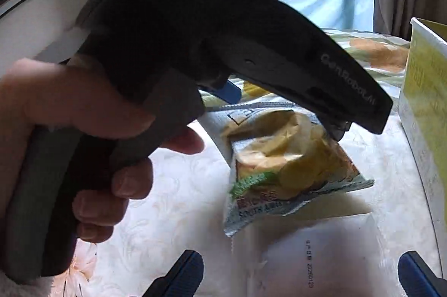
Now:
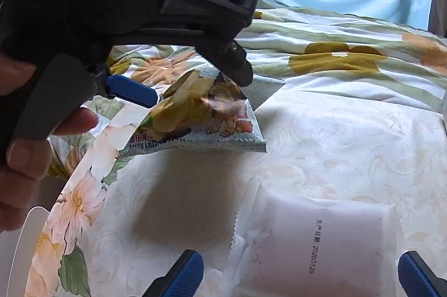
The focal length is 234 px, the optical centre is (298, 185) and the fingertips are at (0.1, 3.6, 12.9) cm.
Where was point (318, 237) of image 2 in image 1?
[309, 255]
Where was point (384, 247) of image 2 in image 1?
[368, 251]
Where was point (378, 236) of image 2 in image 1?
[361, 243]
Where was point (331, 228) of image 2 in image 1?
[318, 245]
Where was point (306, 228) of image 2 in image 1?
[298, 250]
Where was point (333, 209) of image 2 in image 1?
[317, 228]
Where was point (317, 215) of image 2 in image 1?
[305, 237]
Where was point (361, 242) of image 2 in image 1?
[347, 252]
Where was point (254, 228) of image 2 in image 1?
[252, 259]
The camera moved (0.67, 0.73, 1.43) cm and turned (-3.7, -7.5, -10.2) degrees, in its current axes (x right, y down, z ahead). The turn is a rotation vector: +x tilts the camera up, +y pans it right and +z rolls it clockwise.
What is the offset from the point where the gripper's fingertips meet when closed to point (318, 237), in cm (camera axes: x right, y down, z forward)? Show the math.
Same point in image 1: (309, 255)
Lens distortion: small
With the camera's turn undone = (309, 255) rotated by (3.7, 7.5, 10.2) degrees = (328, 243)
Shift in x = 328 - 318 = 10 px
Pixels from centre = 328 - 298 = 30 px
Depth = (focal length × move right - pixels from centre × move ahead) / shift = (234 × 0.67 - 30 × 1.43) / 10 = (156.78 - 42.9) / 10 = 113.88 / 10 = 11.4 cm
Right of the camera = (x - centre x) × depth / focal length = (318 - 298) × 11.4 / 234 = 1.0 cm
Down from the camera = (y - centre y) × depth / focal length = (237 - 185) × 11.4 / 234 = 2.5 cm
From the fingertips = (right, down, depth) - fingertips = (1.0, 2.5, 11.4) - (0.1, 3.6, 12.9) = (0.9, -1.1, -1.5) cm
Is that point where the fingertips would close? maybe
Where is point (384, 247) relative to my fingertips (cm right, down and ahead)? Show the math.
Same point in image 1: (368, 251)
Lens distortion: small
With the camera's turn undone = (368, 251) rotated by (3.7, 7.5, 10.2) degrees = (389, 252)
Shift in x = 389 - 384 = 5 px, too small to triangulate
Estimated depth ≈ 11.0 cm
Right of the camera ≈ 4.3 cm
Down from the camera ≈ 3.1 cm
From the fingertips = (right, down, depth) - fingertips = (4.3, 3.1, 11.0) - (0.1, 3.6, 12.9) = (4.2, -0.5, -1.9) cm
Is that point where the fingertips would close? maybe
